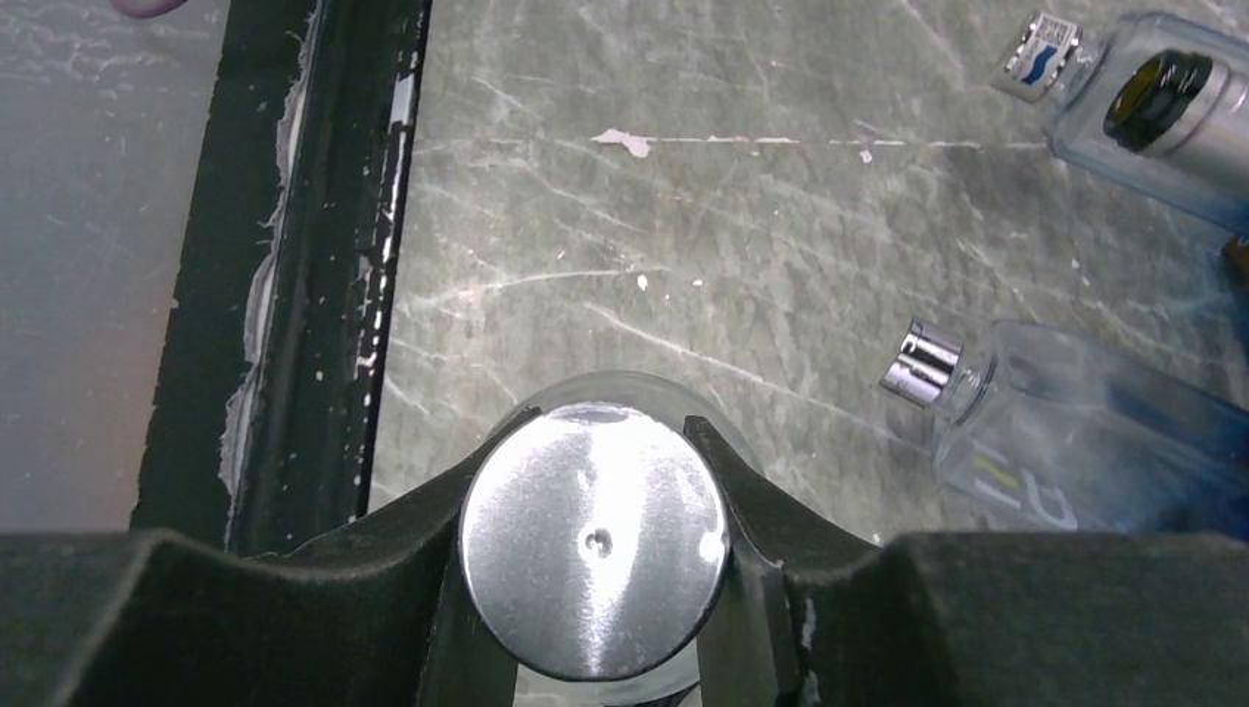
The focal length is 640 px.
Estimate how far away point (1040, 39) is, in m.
0.27
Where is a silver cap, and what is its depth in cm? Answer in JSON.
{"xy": [921, 368], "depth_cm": 23.9}
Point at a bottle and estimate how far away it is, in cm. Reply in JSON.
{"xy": [1142, 89], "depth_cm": 18.6}
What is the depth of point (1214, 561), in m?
0.03
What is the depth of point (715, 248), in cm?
34.2
